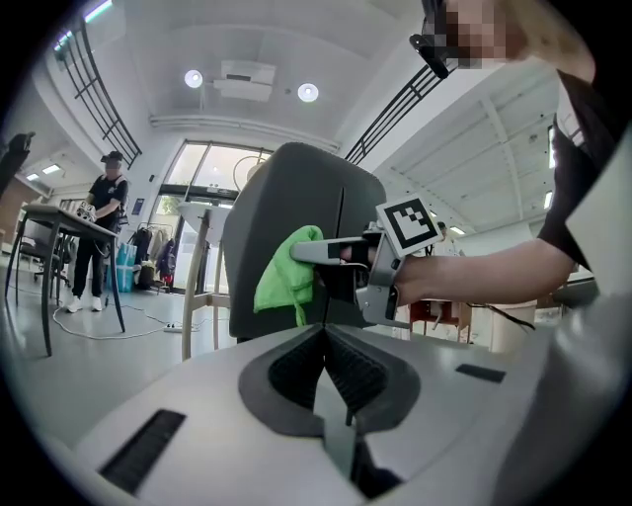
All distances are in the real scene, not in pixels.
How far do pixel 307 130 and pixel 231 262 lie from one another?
5083 mm

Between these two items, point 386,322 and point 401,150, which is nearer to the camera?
point 386,322

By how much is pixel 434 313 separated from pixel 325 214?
6.078 feet

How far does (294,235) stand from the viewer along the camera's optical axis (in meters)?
0.229

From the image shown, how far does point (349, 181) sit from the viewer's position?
1.044 ft

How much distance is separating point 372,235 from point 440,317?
183.2cm

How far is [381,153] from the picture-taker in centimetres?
208.9

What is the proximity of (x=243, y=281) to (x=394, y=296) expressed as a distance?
0.744 feet

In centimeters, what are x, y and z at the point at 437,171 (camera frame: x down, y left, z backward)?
(-158.0, -234.1, -222.3)

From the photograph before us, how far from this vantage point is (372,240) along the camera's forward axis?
167mm

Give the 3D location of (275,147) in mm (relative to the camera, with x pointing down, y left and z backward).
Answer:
(-3300, 1332, -4037)

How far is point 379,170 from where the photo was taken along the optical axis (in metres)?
2.228

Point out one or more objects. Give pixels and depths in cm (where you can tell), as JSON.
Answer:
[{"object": "person", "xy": [108, 192]}, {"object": "cloth", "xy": [287, 277], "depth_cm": 19.6}]

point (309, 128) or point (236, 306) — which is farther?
point (309, 128)

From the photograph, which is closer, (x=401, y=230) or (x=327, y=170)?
(x=401, y=230)

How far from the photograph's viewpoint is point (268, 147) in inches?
158.57

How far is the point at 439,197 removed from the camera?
297.2 centimetres

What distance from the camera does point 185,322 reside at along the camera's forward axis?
37.0cm
